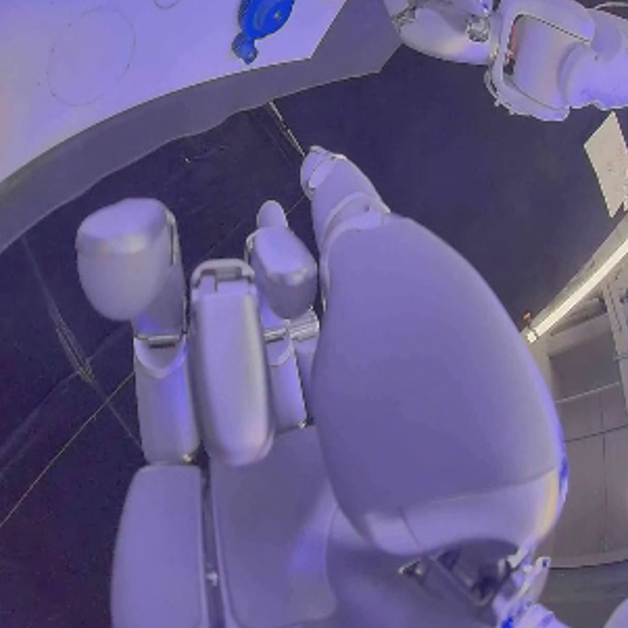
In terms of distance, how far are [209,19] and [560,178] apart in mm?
1171

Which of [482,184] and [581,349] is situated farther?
[581,349]

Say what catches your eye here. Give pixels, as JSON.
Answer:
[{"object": "board", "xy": [53, 49]}]

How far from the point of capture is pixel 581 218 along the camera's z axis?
74.9cm

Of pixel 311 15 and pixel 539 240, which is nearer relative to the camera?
pixel 311 15

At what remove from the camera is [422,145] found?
0.85m

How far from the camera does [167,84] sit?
20.0cm

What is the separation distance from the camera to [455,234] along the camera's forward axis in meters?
0.93

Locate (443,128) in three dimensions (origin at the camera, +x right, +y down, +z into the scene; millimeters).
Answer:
(440, -505, 805)

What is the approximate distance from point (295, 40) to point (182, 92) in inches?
6.11

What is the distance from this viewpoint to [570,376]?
2.24 m

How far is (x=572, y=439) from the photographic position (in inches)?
83.32

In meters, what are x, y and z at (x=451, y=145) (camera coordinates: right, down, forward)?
(0.477, -0.465, 0.823)

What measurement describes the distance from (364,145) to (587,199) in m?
0.93

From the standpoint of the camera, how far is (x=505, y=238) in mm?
871

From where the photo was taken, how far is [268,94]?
1.162ft

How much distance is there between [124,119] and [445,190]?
0.98m

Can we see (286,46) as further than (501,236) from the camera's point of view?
No
